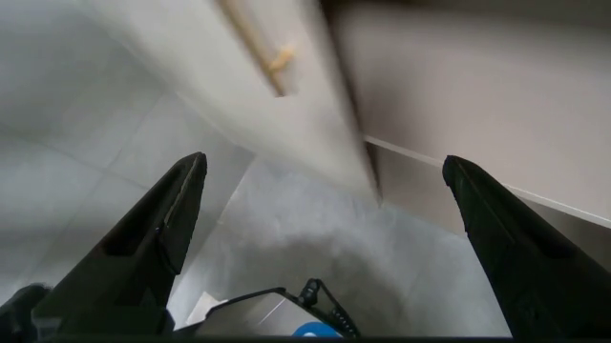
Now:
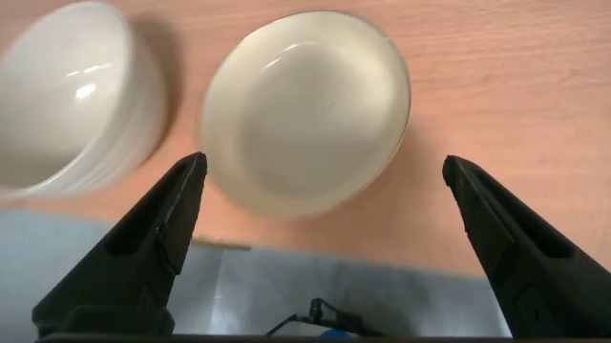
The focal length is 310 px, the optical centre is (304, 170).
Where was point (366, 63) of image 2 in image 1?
out of view
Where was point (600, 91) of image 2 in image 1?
out of view
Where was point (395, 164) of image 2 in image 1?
out of view
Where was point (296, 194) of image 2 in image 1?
out of view
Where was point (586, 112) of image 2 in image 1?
out of view
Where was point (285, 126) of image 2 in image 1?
out of view
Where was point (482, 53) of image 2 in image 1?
out of view
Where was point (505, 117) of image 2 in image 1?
out of view
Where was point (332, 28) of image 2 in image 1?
out of view
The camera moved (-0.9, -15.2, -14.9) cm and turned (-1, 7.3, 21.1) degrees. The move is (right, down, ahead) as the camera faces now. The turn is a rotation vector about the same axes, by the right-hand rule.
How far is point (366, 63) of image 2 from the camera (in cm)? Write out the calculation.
In image 1: out of view, so can't triangulate
Estimated depth ≈ 21.2 cm
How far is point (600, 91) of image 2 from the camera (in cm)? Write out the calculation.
In image 1: out of view, so can't triangulate
Estimated depth ≈ 17.3 cm
